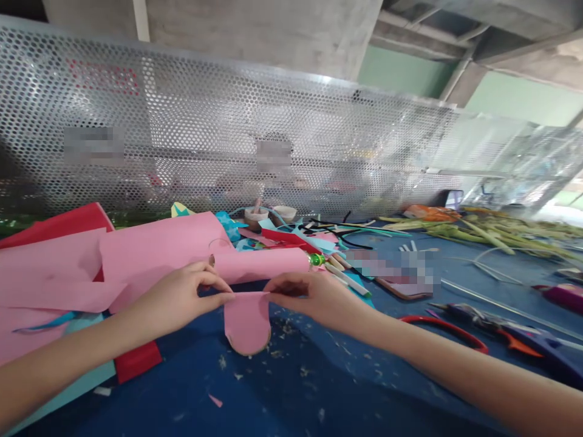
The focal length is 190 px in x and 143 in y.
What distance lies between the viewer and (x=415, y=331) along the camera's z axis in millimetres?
206

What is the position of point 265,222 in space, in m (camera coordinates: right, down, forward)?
(-0.072, 0.015, 0.524)

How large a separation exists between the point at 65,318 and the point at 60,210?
55.9 cm

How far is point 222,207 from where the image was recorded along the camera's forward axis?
60.9 cm

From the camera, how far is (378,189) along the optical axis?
2.651 feet

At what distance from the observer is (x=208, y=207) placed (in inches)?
23.37

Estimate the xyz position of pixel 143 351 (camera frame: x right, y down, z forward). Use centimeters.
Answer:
(-16.3, 19.9, 18.0)

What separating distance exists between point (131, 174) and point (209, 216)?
38.8 cm

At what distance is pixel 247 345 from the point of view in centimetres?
22.1

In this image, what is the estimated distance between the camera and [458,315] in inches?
13.98

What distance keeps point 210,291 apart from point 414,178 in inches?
33.80

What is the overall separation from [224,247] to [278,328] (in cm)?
21.3

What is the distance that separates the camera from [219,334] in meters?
0.223

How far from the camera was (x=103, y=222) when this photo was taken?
321mm

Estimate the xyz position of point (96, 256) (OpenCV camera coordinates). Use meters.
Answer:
(-0.345, 0.092, 0.271)

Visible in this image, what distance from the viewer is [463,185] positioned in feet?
3.646
